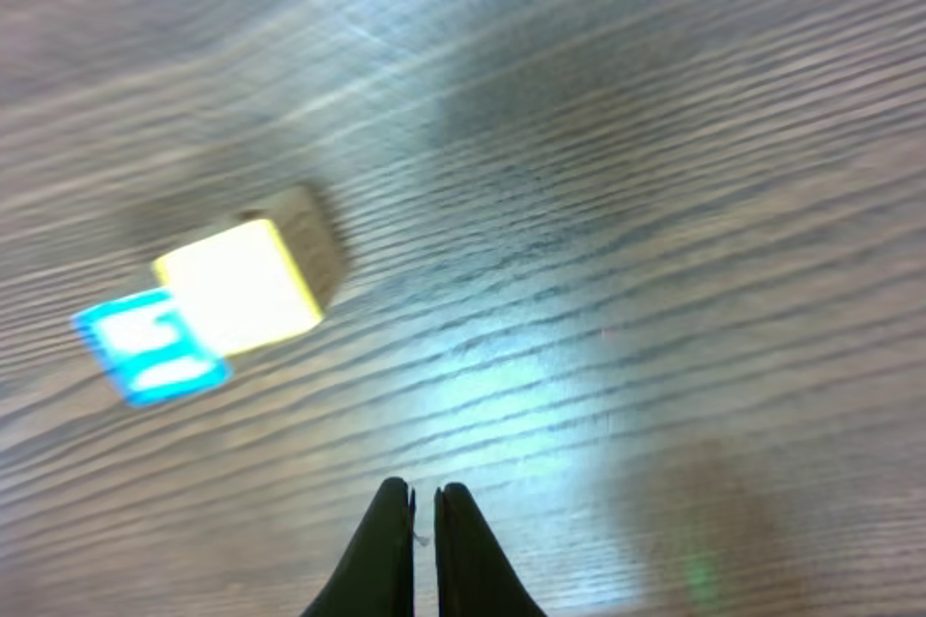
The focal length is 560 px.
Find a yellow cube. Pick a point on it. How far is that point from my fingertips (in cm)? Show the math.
Where the fingertips would meet: pixel (438, 510), depth ≈ 9.5 cm
Yellow cube: pixel (251, 280), depth ≈ 13.1 cm
Forward = object depth − fingertip depth = 13.1 − 9.5 = 3.6 cm
Right of the fingertips ≈ -4.4 cm
Down from the fingertips ≈ -4.1 cm
Total distance = √(forward² + right² + down²) = √(3.6² + (-4.4)² + (-4.1)²) = 7.0 cm
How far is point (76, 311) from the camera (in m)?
0.179
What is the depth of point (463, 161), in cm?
14.4
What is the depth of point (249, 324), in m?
0.137
